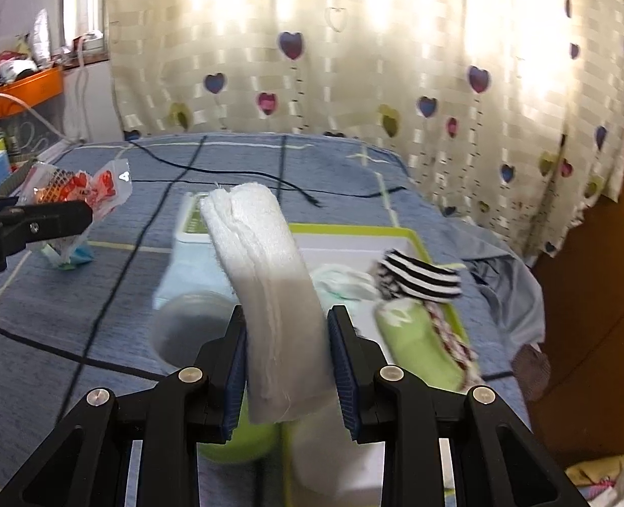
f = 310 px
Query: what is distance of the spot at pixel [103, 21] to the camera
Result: It's 47.0 cm away.
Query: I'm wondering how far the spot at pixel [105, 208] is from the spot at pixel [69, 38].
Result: 80.6 cm or so.
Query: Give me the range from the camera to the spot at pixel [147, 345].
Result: 23.3 cm from the camera.
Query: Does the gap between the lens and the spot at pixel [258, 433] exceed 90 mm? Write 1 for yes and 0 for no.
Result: 1
